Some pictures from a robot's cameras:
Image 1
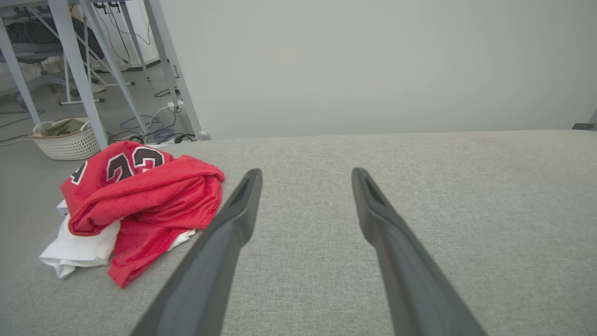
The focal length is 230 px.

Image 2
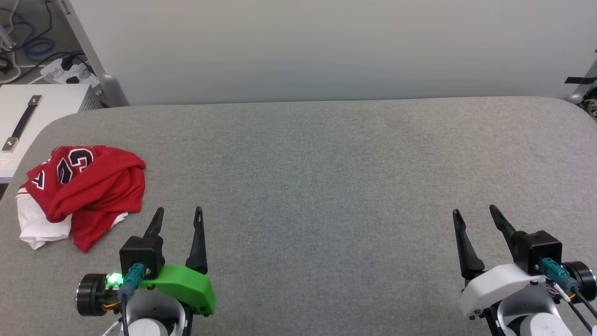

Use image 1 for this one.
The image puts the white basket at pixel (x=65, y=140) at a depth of 40 inches.
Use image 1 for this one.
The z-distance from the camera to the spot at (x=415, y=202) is 11 inches.
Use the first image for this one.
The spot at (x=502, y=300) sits 8 inches from the camera.
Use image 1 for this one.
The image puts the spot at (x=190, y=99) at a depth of 27 inches.
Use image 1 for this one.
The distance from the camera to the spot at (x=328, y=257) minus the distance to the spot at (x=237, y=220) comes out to 6 inches.
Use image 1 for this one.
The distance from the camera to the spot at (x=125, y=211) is 9 inches.
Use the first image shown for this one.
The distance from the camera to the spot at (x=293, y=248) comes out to 10 inches.
